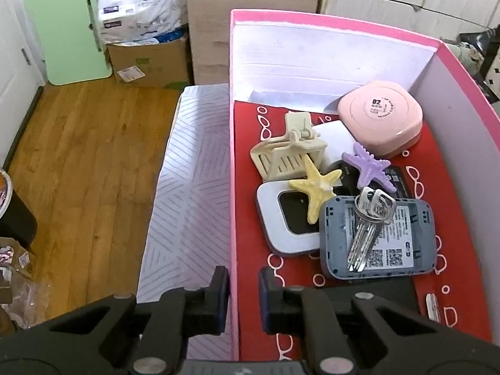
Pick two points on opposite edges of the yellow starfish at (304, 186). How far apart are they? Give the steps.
Physical span ≈ 3.1 cm
Edges: (291, 180), (329, 199)
Apparent span = √((329 − 291)² + (199 − 180)²) = 42 px
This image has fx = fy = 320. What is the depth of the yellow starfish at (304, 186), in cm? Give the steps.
Depth = focal length × physical span / apparent span = 320 × 3.1 / 42 = 23.6 cm
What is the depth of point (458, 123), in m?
0.224
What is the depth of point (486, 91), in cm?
72.7
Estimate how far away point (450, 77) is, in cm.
22.6
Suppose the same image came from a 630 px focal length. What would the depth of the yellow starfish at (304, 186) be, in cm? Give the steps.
Depth = focal length × physical span / apparent span = 630 × 3.1 / 42 = 46.5 cm
